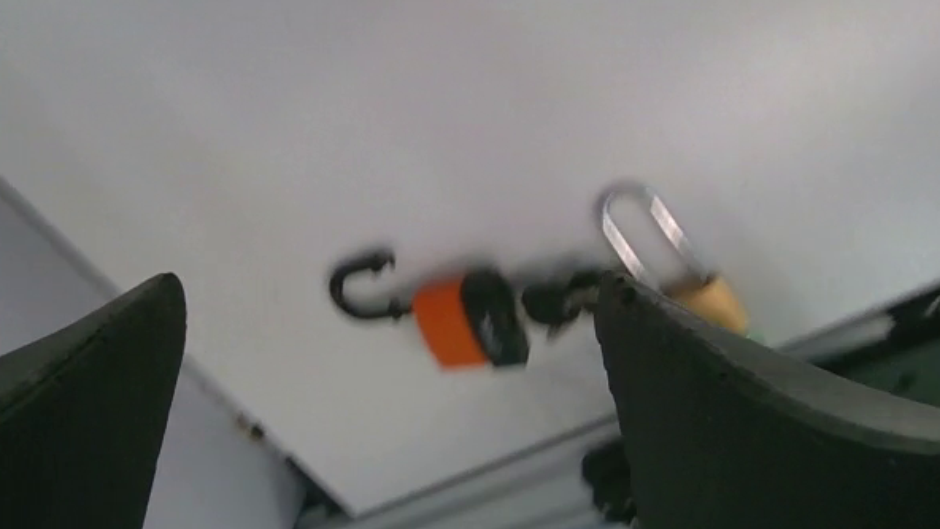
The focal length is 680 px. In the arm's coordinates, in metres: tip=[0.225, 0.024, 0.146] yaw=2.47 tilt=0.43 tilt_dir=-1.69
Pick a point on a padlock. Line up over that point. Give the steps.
Padlock: pixel (701, 291)
Where the gripper would land: (478, 75)
Error right in the image ≈ 0.098 m
Error up in the image ≈ -0.083 m
Image right, in the arm's axes = (cos(yaw), sin(yaw)) = (cos(2.47), sin(2.47)) = (-0.783, 0.622)
Image up, in the arm's axes = (-sin(yaw), cos(yaw)) = (-0.622, -0.783)
Move = error right * image right + error up * image up = 0.098 * (-0.783, 0.622) + (-0.083) * (-0.622, -0.783) = (-0.025, 0.126) m
New position = tip + move = (0.225, 0.024) + (-0.025, 0.126) = (0.200, 0.150) m
Distance to move = sqrt((-0.025)^2 + 0.126^2) = 0.128 m
Lined up already (within 0.02 m)? 0.128 >= 0.02, so no
